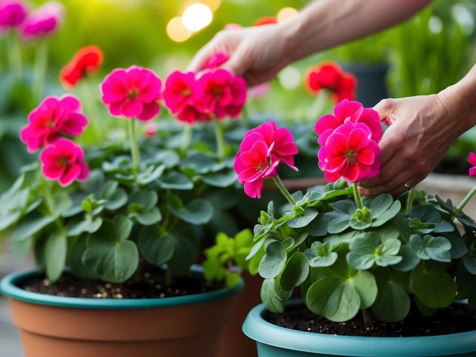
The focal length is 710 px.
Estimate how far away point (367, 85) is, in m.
2.822
